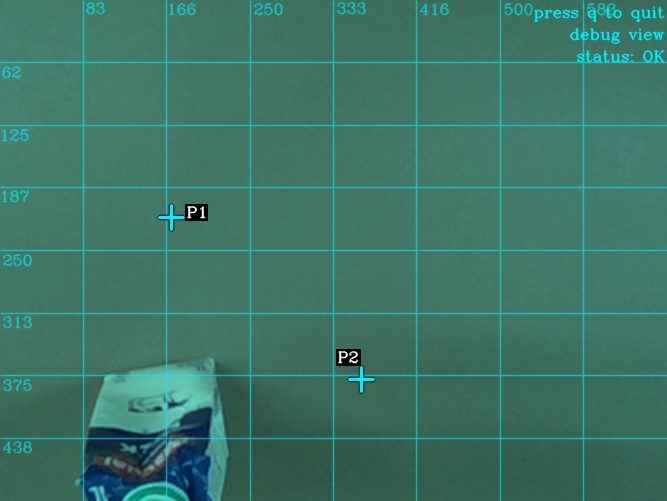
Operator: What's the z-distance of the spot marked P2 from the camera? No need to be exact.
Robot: Depth: 0.53 m.
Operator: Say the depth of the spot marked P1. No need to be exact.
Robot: Around 0.50 m.
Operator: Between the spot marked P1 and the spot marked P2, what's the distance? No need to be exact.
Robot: About 0.17 m.
